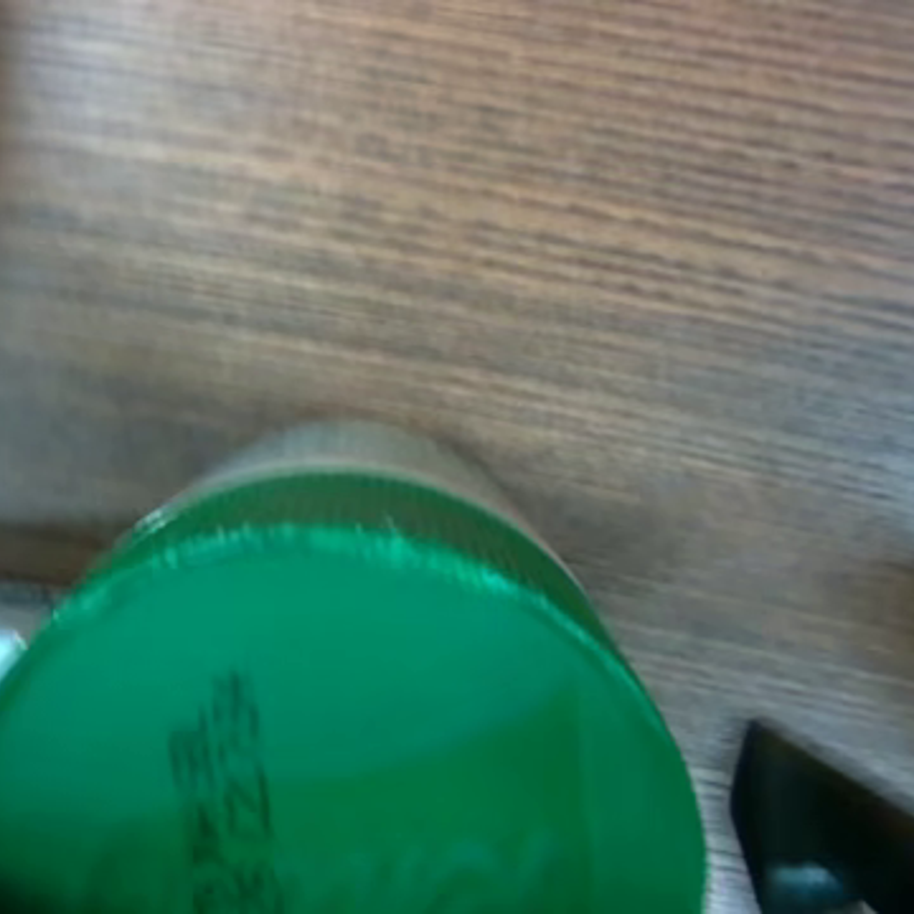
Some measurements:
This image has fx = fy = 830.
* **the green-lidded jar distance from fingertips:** 34 mm
